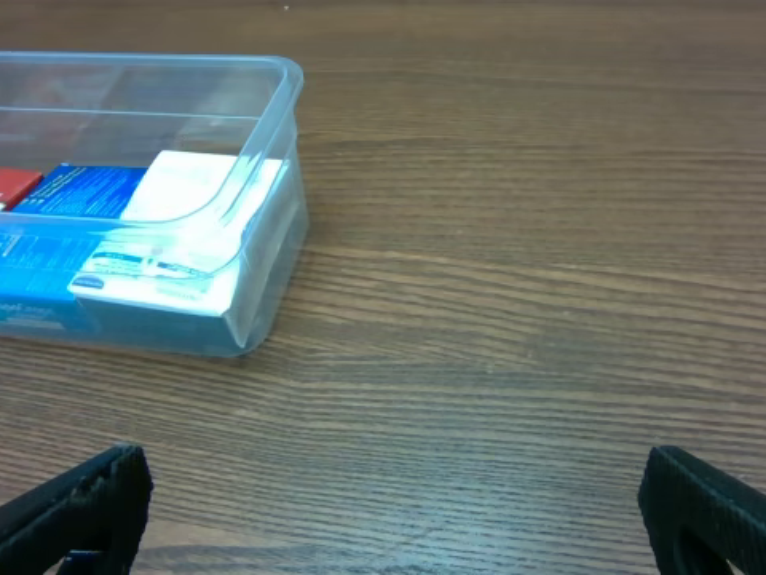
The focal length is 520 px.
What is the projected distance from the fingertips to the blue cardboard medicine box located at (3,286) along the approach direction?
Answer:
155 millimetres
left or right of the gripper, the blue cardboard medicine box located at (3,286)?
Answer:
Left
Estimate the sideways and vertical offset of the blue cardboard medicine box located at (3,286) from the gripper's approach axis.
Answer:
189 millimetres to the left; 34 millimetres down
